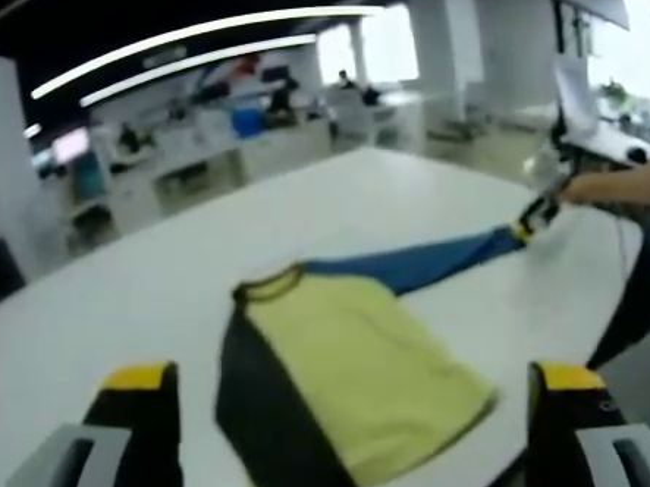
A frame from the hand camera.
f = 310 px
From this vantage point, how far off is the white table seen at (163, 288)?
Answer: Approximately 2.2 feet.
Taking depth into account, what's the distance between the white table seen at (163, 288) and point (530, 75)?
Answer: Approximately 16.9 feet.
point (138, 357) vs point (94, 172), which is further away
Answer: Point (94, 172).
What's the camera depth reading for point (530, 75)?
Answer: Approximately 11.4 feet.
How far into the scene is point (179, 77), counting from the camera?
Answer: Approximately 17.3 feet.
